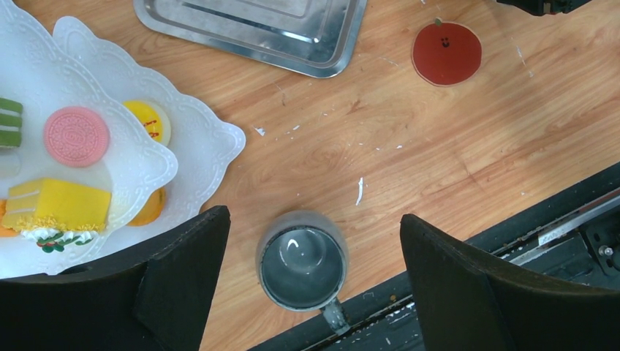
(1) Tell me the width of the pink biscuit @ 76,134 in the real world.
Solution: 2 inches
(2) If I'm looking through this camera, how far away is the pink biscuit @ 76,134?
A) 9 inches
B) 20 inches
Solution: A)
